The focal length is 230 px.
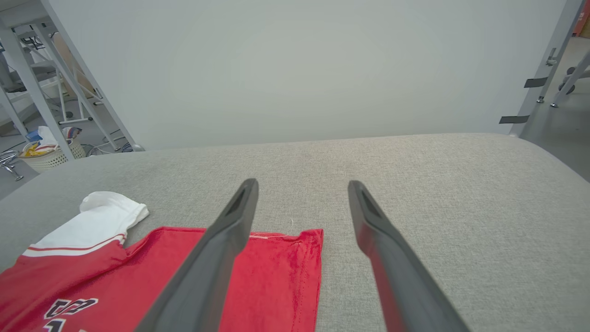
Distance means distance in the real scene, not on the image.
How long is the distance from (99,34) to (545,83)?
111.7 centimetres

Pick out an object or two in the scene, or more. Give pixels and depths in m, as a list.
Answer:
- basket (48,154): 1.168 m
- garment (276,271): 0.225 m

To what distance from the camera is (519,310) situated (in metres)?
0.175

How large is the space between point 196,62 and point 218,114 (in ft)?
0.490

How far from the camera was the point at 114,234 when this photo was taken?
293 millimetres

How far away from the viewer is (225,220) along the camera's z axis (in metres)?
0.081

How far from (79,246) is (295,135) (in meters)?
0.521

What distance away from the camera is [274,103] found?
2.048ft

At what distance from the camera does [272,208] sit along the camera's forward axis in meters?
0.296

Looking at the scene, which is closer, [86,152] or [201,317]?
[201,317]

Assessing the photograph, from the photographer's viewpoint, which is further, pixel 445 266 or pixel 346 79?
pixel 346 79

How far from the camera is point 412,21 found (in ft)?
1.500

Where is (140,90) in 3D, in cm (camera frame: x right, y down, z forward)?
(-46.4, -22.3, 67.2)

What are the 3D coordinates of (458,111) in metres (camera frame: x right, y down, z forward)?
(0.410, -0.130, 0.554)

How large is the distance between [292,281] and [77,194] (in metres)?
0.429

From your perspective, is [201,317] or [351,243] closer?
[201,317]

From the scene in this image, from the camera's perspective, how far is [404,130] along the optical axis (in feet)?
1.991

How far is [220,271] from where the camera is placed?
6.6 cm
